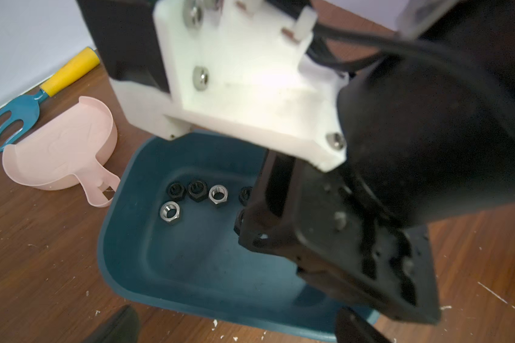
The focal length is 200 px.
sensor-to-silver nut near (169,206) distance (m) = 0.25
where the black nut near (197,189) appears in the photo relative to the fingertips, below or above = above
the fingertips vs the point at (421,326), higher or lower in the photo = higher
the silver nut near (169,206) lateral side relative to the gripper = left
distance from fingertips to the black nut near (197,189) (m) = 0.18
